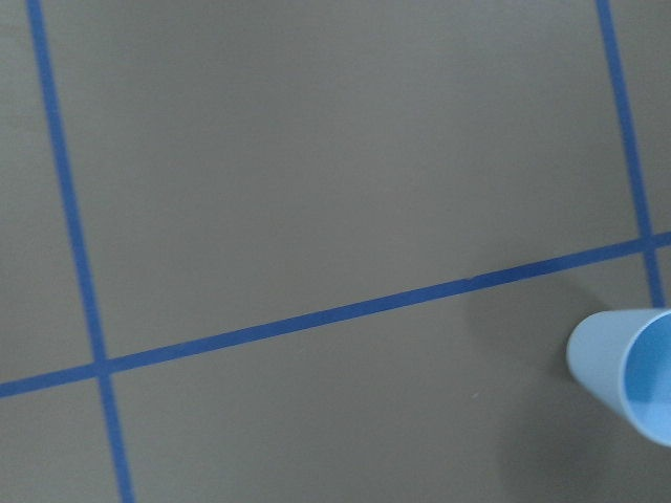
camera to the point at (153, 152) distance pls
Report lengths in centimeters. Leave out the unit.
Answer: 34.8
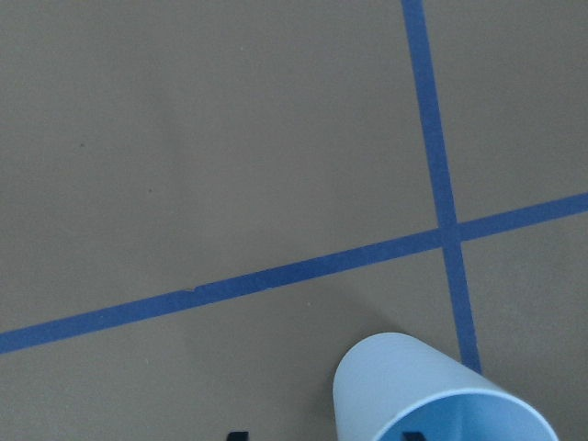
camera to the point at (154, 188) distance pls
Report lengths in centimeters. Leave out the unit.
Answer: 20.4
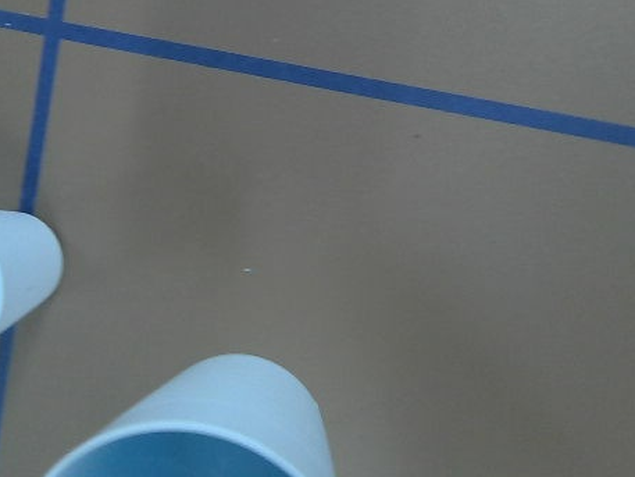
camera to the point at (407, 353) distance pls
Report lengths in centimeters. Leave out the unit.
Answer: 36.5
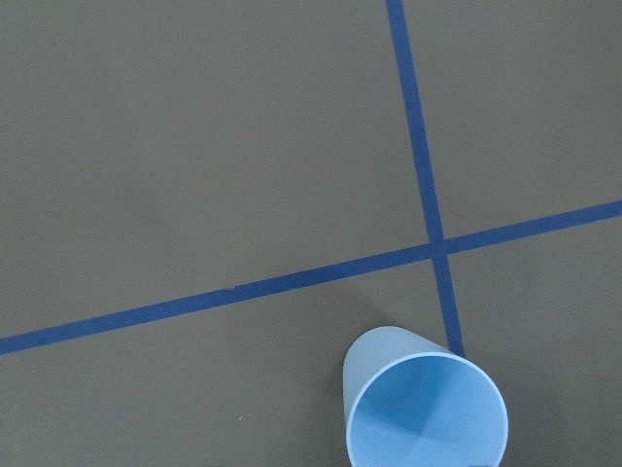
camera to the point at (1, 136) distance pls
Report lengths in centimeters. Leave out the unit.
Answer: 26.4
